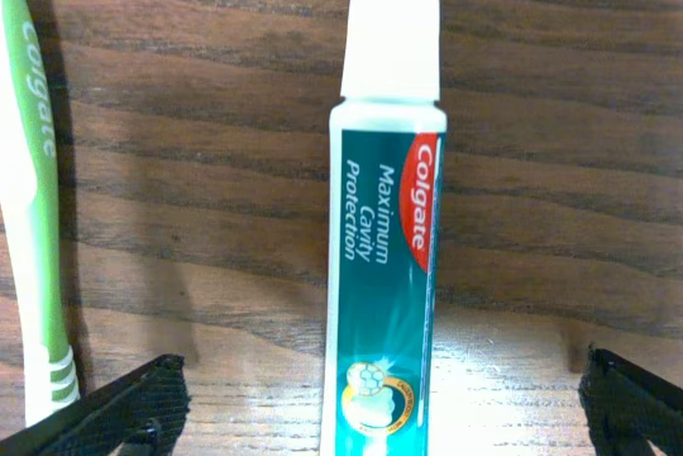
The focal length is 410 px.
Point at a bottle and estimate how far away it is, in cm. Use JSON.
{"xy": [388, 122], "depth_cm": 6.8}
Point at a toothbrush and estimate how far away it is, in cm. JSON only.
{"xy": [3, 52], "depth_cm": 7.8}
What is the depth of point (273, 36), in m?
0.09
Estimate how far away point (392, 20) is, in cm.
6.8
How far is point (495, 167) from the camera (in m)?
0.09
